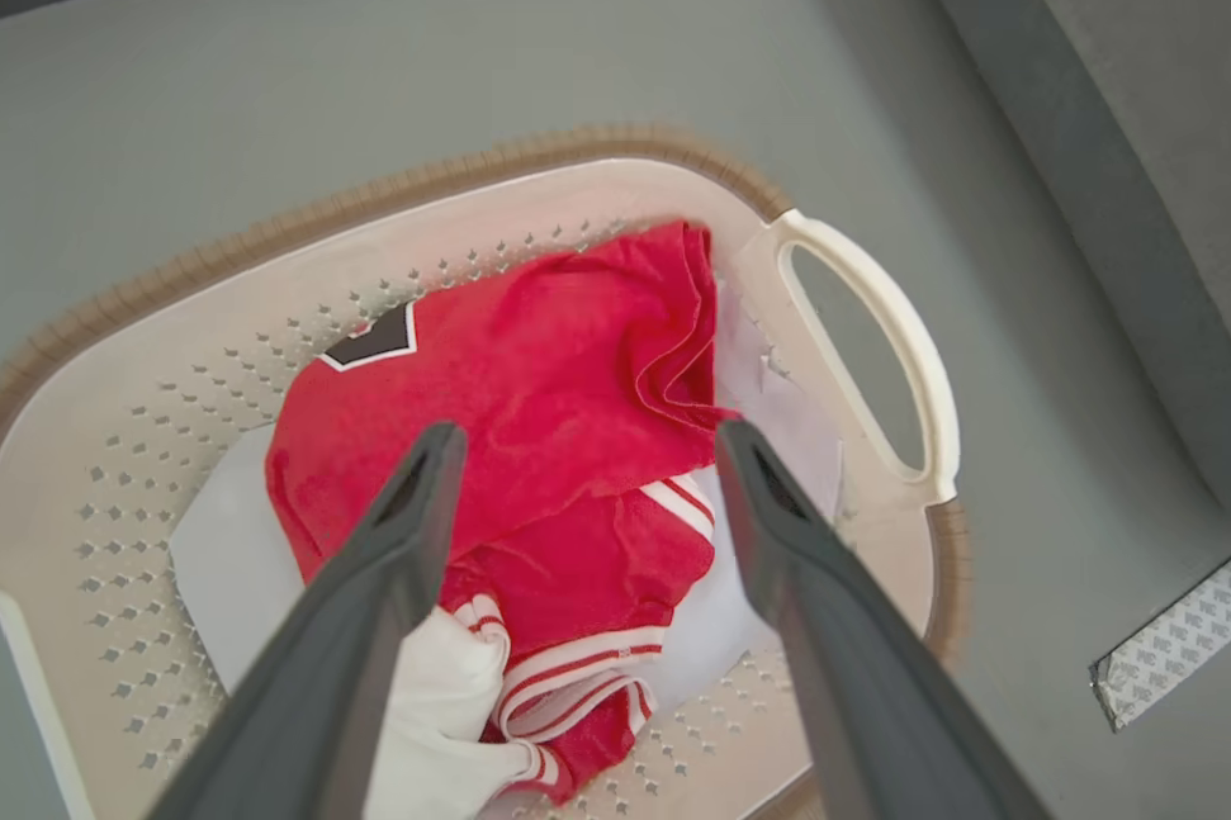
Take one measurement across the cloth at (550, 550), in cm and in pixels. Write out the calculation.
Physical size: about 20.1 cm
Opposite edges: (463, 287), (619, 760)
Size in the image = sqrt((619 - 463)^2 + (760 - 287)^2) = 498 px
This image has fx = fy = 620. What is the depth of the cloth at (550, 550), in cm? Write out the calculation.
Depth = focal length * physical size / size in the image = 620 * 20.1 / 498 = 25.0 cm
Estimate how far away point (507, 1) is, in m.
0.399
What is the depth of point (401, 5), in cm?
38.7
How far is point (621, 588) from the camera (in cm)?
26.3
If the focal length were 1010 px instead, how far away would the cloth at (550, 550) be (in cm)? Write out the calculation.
Depth = focal length * physical size / size in the image = 1010 * 20.1 / 498 = 40.8 cm
